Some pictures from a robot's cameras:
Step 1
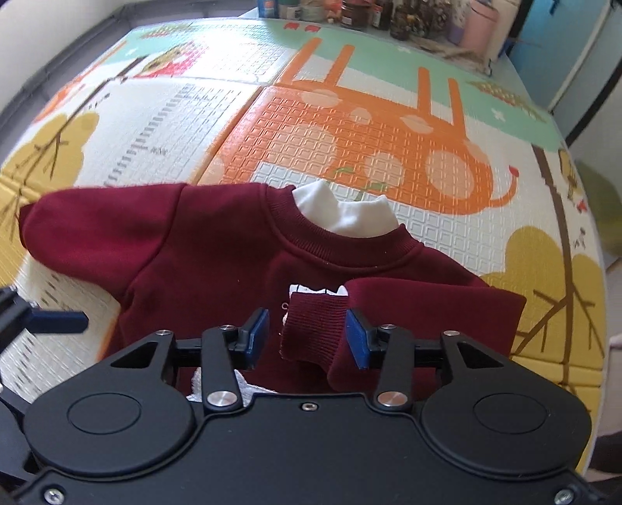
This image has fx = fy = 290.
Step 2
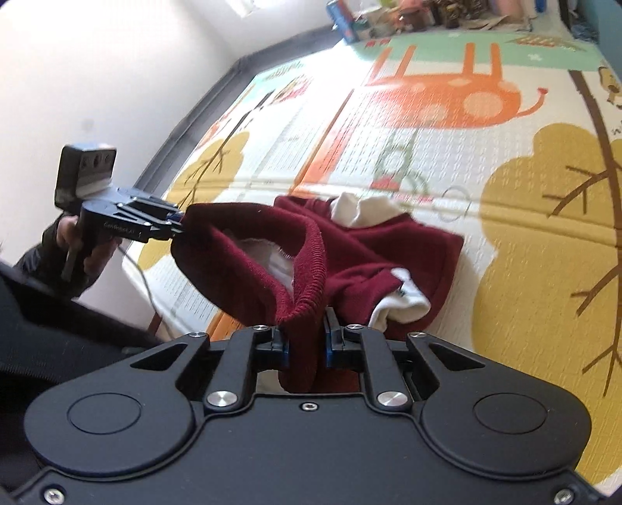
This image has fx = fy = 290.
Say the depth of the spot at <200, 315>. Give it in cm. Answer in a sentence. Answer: In this image, the depth of the spot at <200, 315> is roughly 45.8 cm.
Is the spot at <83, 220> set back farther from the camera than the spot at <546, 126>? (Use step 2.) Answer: No
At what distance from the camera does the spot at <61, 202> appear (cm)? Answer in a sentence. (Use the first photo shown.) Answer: The spot at <61, 202> has a depth from the camera of 26.2 cm.
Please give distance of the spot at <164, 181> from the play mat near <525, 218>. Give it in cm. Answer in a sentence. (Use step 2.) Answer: Going straight from the spot at <164, 181> to the play mat near <525, 218> covers 186.3 cm.
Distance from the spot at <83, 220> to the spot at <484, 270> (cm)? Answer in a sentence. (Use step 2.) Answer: The 3D distance between the spot at <484, 270> and the spot at <83, 220> comes to 40.1 cm.
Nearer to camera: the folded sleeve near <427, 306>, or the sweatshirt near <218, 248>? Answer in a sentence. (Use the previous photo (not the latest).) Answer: Between the folded sleeve near <427, 306> and the sweatshirt near <218, 248>, the lens is nearest to the folded sleeve.
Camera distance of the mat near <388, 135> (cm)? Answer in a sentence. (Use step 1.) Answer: From the lens, the mat near <388, 135> is about 35.7 cm away.
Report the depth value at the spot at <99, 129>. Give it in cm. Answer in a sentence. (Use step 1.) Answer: By my estimate, the spot at <99, 129> is 35.9 cm from the camera.
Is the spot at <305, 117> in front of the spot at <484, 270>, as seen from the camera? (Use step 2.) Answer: No
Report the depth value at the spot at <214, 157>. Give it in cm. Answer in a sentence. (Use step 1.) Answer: The distance between the lens and the spot at <214, 157> is 32.8 cm.
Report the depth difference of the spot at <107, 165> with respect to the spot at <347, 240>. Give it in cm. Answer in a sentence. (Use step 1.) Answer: The camera's distance to the spot at <107, 165> is greater than its distance to the spot at <347, 240> by 7.7 cm.
